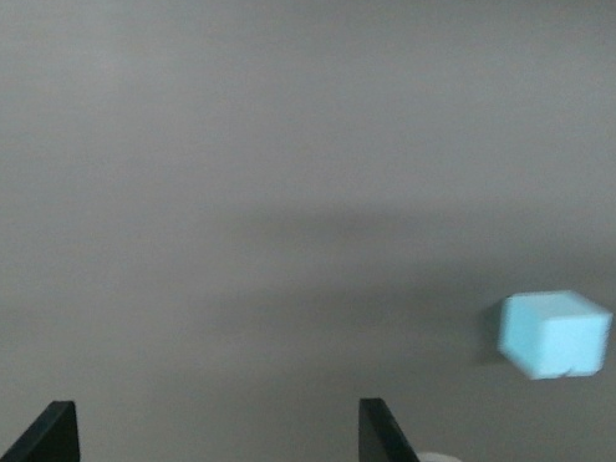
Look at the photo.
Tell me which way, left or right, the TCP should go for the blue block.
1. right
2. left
1.
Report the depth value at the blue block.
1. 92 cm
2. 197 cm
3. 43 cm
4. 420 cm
3.
